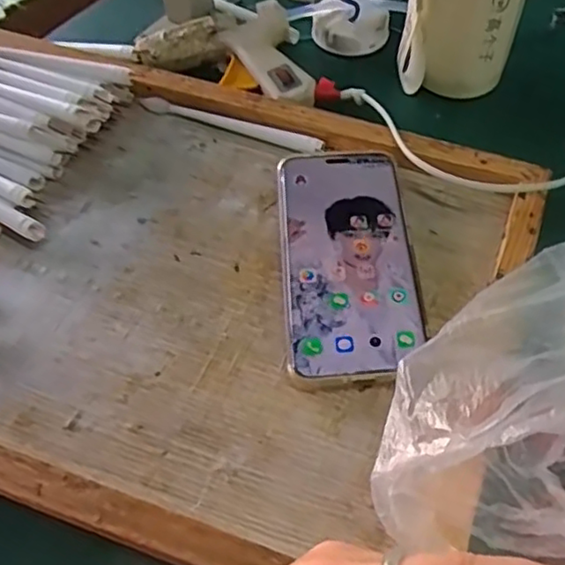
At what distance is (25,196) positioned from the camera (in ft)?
1.39

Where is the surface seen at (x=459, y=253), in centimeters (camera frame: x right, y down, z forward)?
(11.2, -1.8, 40.2)

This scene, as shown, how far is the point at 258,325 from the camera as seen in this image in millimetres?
383

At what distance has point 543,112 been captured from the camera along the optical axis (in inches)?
19.04

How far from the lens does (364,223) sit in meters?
0.40

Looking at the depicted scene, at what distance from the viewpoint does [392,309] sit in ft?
1.20

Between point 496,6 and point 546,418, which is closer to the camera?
point 546,418

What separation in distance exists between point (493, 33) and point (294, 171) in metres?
0.17

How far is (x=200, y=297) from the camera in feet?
1.29

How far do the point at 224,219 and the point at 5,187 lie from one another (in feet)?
0.45

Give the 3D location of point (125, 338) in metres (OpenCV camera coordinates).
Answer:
(-0.088, 0.032, 0.383)

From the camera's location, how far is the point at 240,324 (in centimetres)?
38.3

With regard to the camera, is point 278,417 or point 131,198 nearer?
point 278,417

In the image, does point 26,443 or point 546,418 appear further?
point 26,443

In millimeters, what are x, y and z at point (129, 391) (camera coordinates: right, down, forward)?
(-82, 59, 364)

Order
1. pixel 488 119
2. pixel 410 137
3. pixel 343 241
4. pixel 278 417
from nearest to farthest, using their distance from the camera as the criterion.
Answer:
pixel 278 417 < pixel 343 241 < pixel 410 137 < pixel 488 119

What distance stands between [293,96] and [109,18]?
25.7cm

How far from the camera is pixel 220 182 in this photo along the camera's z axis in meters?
0.45

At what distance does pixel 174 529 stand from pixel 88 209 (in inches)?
9.01

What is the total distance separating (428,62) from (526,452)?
0.31 m

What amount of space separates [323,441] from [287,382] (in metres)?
0.04

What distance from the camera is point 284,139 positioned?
1.518 ft

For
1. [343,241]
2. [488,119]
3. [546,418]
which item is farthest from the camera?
[488,119]
